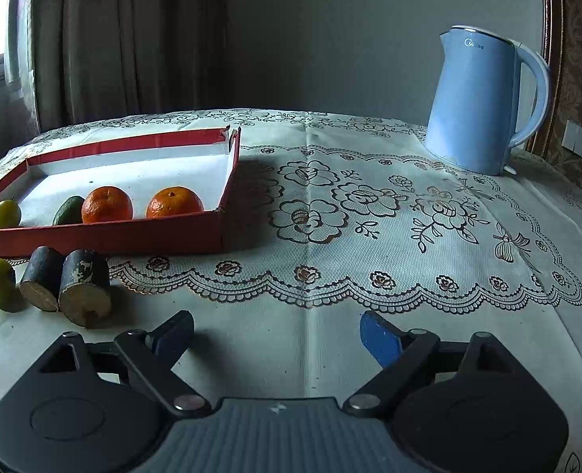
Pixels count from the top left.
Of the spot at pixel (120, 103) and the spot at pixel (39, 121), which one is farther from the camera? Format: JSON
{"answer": "spot at pixel (120, 103)"}

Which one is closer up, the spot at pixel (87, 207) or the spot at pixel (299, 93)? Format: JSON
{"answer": "spot at pixel (87, 207)"}

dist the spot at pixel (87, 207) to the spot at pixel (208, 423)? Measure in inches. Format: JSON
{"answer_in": 8.5}

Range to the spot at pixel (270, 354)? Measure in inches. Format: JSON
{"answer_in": 5.7}

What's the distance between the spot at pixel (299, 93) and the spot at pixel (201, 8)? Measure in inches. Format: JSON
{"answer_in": 22.3}

